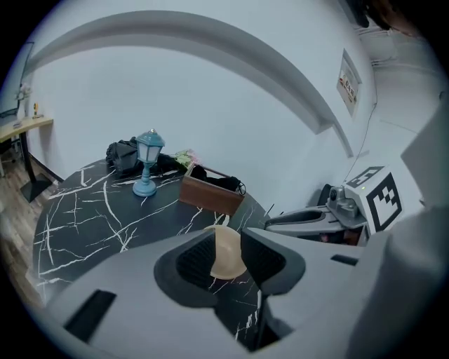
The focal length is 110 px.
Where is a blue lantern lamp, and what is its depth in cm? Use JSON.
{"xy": [150, 144], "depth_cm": 21.2}
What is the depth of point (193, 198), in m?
0.321
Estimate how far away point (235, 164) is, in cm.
71.3
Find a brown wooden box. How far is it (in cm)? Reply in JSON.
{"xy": [197, 192], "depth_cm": 31.4}
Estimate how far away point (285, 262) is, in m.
0.044
